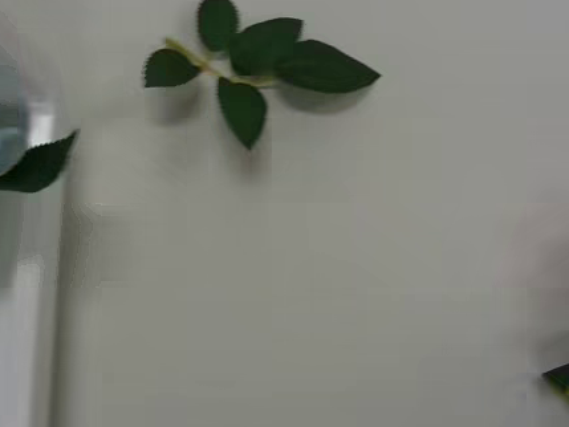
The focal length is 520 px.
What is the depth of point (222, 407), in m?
0.293
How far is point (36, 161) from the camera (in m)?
0.241
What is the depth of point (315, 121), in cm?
33.9
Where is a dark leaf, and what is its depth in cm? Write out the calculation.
Location: (313, 65)
Opposite edges: (288, 57), (369, 84)
Span in pixels = √((369 − 288)² + (84 − 57)²) = 85 px
Real span ≈ 5.8 cm
Depth = focal length × real span / span in pixels = 520 × 5.8 / 85 = 35.5 cm
